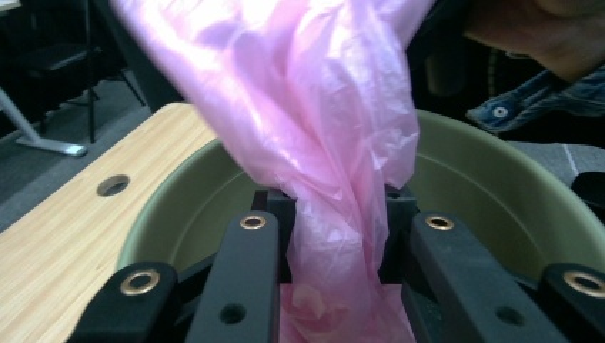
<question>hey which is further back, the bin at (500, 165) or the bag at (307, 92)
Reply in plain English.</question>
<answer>Of the two, the bin at (500, 165) and the bag at (307, 92), the farther is the bin.</answer>
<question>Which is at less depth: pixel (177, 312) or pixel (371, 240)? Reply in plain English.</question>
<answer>Between pixel (177, 312) and pixel (371, 240), the one more in the foreground is pixel (177, 312).</answer>
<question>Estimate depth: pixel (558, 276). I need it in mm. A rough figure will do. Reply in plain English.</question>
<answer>From the viewpoint of this photo, pixel (558, 276) is 61 mm away.</answer>
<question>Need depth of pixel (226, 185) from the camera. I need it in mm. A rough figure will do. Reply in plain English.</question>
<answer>The estimated depth of pixel (226, 185) from the camera is 215 mm.</answer>
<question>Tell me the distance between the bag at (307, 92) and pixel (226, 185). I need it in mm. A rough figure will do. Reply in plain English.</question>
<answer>Pixel (226, 185) lies at a distance from the bag at (307, 92) of about 143 mm.</answer>
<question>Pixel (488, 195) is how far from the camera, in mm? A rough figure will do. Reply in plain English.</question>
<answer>Pixel (488, 195) sits 190 mm from the camera.</answer>
